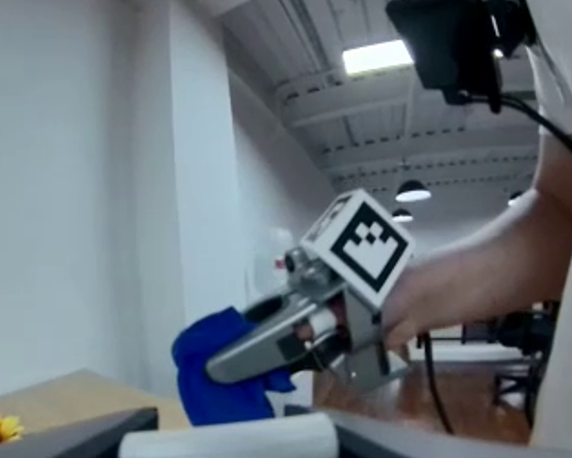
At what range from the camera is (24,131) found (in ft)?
2.00

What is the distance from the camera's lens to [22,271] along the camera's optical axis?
0.55 m

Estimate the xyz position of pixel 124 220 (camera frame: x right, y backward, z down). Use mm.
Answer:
(-626, -954, -50)

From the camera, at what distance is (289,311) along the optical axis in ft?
0.68

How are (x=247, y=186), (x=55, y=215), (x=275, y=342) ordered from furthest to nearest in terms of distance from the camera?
(x=247, y=186)
(x=55, y=215)
(x=275, y=342)

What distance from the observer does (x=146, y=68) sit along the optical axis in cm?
106.4

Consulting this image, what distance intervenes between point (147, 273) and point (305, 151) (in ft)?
10.48

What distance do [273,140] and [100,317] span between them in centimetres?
239.1

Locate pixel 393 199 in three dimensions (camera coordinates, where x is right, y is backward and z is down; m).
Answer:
(1.888, -5.002, -0.545)

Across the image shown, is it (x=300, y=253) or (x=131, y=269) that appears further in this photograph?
(x=131, y=269)

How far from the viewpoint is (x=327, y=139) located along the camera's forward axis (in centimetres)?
420.2

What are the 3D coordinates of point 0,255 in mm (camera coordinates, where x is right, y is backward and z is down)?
(-784, -497, 42)

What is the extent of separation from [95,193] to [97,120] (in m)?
0.31

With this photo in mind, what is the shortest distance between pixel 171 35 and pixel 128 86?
302mm

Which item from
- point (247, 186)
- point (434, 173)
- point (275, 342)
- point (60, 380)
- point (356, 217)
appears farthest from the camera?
point (434, 173)

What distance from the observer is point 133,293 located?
0.94 m

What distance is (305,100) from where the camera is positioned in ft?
9.46

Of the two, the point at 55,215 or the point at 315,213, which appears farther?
the point at 315,213

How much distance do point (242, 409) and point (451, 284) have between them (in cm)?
20.1

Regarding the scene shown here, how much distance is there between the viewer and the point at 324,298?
0.20 m

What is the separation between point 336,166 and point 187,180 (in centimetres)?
374.7

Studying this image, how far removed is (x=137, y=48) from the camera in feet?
3.63

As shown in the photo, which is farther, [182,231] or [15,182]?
[182,231]
